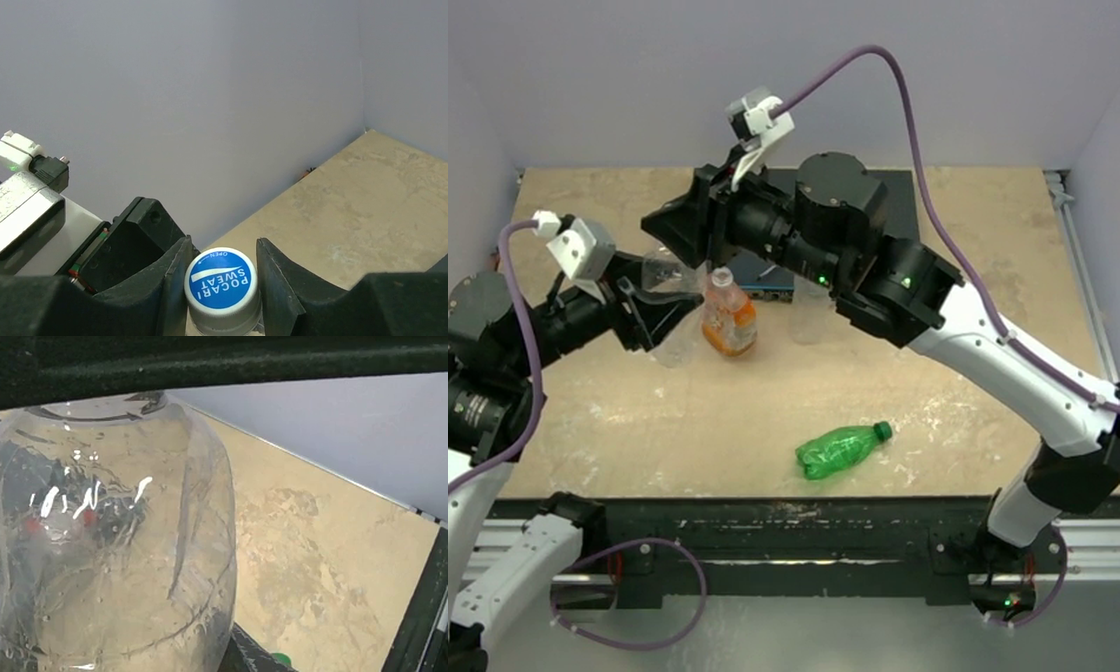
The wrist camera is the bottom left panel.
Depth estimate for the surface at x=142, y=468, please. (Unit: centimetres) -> The depth is 8.7 centimetres.
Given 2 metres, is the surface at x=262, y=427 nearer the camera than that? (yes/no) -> Yes
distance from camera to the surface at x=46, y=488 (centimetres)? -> About 8.4 centimetres.
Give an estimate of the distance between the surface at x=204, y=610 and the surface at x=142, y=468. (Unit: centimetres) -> 3.1 centimetres
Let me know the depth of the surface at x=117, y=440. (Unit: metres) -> The camera is 0.086 metres from the surface at x=117, y=440.
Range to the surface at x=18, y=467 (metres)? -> Somewhere near 0.085 metres.
